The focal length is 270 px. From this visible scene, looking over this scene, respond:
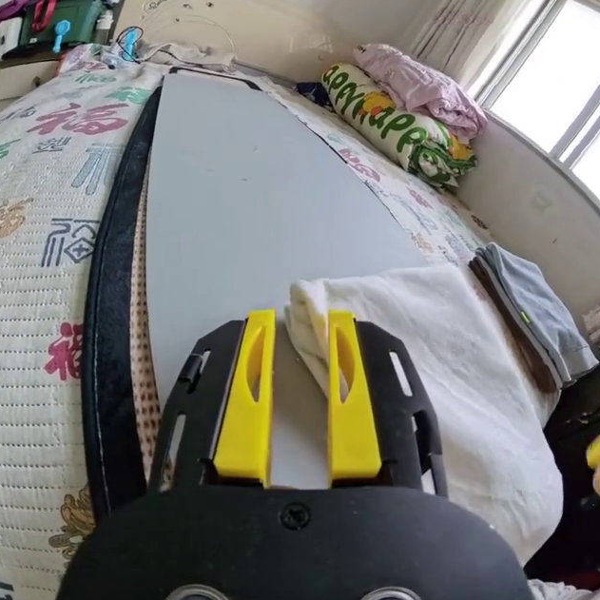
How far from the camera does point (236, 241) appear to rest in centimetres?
34.7

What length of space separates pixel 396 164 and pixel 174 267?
1625mm

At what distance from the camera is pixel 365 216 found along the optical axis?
57.9 cm

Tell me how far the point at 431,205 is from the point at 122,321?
4.134ft

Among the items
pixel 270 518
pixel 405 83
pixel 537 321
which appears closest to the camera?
pixel 270 518

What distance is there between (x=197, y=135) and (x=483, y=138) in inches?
78.53

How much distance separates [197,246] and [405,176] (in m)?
1.37

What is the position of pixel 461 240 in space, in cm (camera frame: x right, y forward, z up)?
(69.9, 102.2, 26.3)

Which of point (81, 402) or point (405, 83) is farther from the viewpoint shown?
point (405, 83)

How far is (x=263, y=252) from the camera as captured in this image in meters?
0.35

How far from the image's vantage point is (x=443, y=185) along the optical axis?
1642 millimetres

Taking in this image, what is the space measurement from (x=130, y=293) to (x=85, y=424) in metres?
0.14

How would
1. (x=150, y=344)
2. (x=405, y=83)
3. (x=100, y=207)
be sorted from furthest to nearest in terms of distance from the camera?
(x=405, y=83)
(x=100, y=207)
(x=150, y=344)

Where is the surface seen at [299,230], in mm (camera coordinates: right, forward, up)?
(-2, 426, 112)

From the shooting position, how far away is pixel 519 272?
71.5 cm

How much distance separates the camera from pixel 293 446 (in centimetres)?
20.0

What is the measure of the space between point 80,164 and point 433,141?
5.531 ft

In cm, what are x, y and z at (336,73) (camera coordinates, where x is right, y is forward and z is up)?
(28.1, 166.3, 178.6)

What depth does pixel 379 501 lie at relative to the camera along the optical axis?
4.7 cm

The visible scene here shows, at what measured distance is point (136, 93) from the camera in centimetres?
64.4

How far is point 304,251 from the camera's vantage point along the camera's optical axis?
397 mm

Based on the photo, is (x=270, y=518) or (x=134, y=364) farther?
(x=134, y=364)

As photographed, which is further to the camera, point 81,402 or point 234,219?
point 234,219
